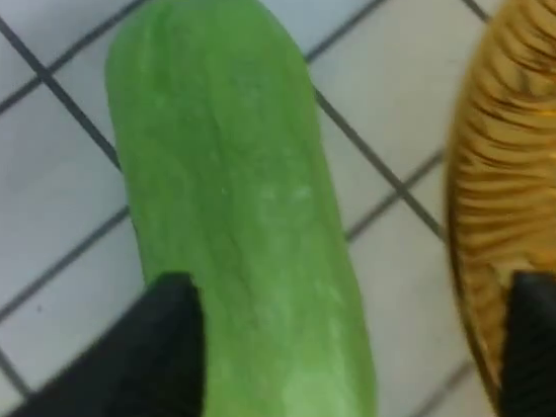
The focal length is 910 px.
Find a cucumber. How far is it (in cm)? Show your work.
Position in the image: (234, 206)
Edges: (140, 257), (338, 212)
Size in pixels = √((338 − 140)² + (257 − 212)²) = 203 px
Real size ≈ 4.1 cm
Depth = focal length × real size ÷ size in pixels = 910 × 4.1 ÷ 203 = 18.4 cm
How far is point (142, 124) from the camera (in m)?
0.186
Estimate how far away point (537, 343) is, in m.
0.101
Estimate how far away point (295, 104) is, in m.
0.182
